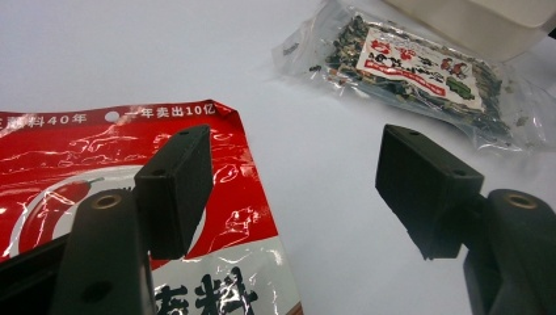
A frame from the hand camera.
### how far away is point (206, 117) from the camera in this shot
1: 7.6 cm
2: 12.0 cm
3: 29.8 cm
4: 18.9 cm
4

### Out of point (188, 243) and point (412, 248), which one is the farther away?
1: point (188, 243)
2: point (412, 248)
2

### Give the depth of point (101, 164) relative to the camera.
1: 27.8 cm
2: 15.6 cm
2

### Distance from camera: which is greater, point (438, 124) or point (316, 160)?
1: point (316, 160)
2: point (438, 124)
2

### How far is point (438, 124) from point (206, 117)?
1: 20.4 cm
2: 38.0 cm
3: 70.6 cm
1

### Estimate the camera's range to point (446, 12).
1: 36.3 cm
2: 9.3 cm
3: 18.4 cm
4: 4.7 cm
1

